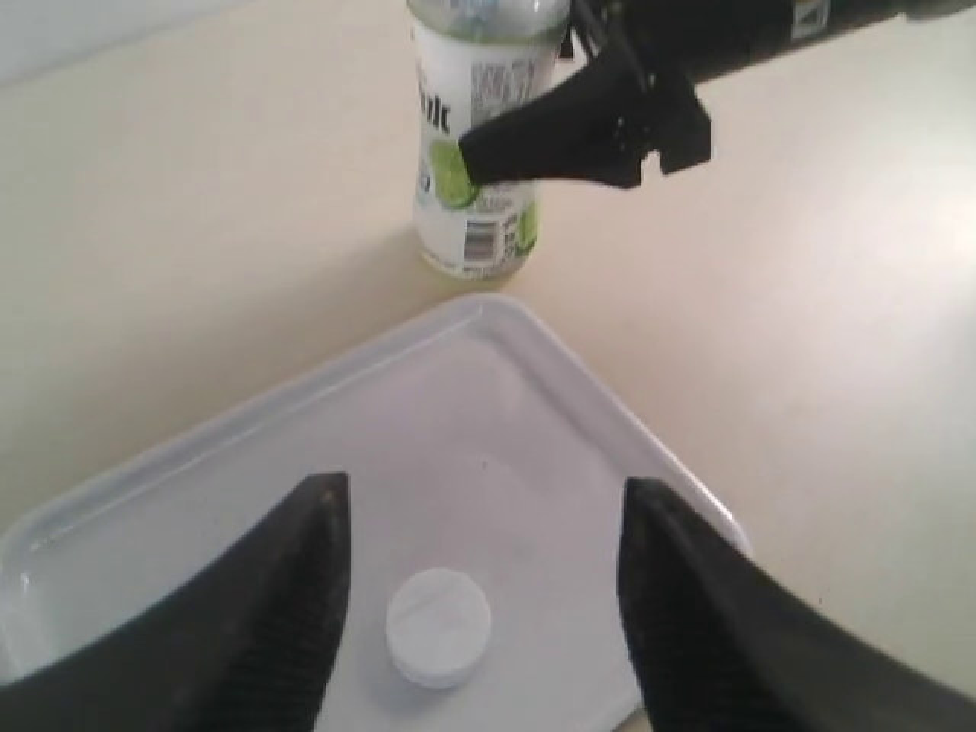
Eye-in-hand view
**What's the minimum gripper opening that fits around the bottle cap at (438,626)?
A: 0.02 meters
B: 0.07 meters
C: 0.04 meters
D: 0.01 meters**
C

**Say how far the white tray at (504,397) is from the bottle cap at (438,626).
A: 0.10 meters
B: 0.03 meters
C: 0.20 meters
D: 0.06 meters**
A

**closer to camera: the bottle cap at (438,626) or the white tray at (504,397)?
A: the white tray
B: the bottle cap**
B

